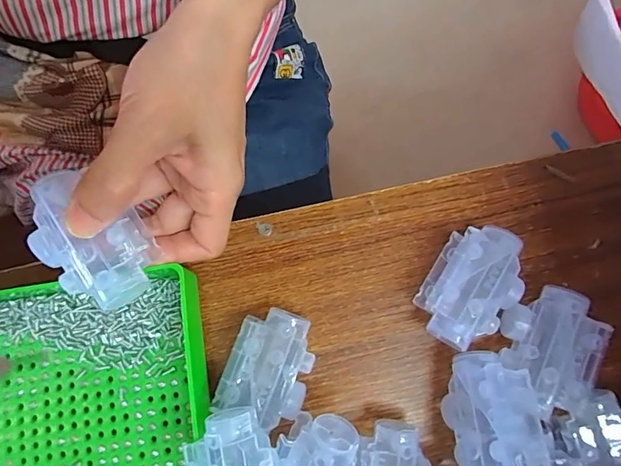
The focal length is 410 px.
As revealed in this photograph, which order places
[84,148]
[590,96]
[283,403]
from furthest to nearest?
1. [590,96]
2. [84,148]
3. [283,403]

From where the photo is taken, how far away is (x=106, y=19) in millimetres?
286

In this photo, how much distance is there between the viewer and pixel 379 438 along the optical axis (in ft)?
0.721

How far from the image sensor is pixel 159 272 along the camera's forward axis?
0.213 meters

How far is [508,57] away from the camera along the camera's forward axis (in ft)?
3.450

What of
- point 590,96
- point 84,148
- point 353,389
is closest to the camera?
point 353,389

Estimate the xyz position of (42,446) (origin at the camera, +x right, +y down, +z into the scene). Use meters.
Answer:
(-0.146, 0.117, 0.226)

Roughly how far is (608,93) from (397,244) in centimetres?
13.8

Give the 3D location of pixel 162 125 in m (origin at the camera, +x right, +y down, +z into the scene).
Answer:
(-0.063, -0.046, 0.176)

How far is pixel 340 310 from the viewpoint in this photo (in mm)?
252

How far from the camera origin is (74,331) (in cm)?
23.3

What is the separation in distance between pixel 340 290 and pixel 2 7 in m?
0.289

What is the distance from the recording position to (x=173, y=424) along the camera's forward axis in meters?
0.230

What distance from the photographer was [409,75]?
104.7 centimetres

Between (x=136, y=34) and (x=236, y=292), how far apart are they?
0.675 feet

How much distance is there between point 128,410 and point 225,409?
0.059m

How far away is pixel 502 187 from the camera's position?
261 millimetres

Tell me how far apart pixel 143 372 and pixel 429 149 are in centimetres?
92.0

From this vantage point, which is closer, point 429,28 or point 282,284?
point 282,284

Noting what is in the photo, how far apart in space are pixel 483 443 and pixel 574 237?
140 mm

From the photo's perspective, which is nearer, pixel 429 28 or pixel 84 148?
pixel 84 148

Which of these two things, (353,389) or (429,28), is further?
(429,28)

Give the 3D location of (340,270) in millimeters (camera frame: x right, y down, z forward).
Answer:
(19, 23, 255)
